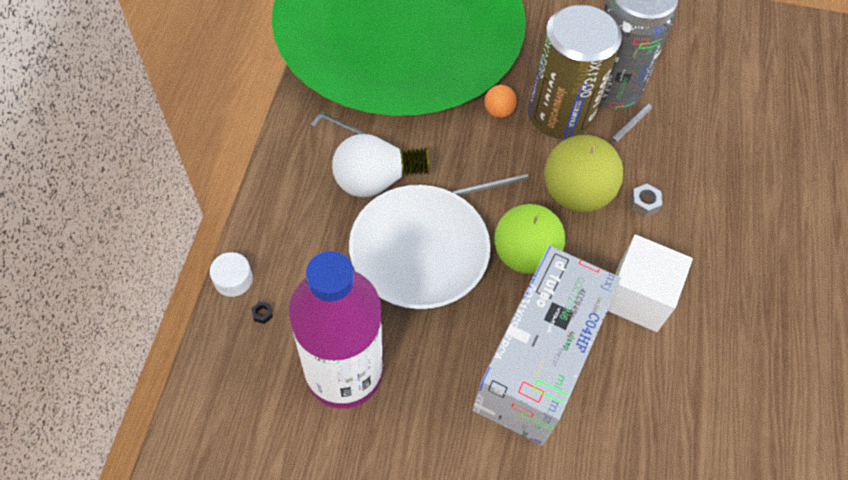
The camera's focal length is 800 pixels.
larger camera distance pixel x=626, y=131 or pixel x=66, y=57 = pixel x=66, y=57
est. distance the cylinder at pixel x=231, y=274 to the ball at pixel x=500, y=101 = 305 mm
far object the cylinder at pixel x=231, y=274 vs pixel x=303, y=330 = the cylinder at pixel x=231, y=274
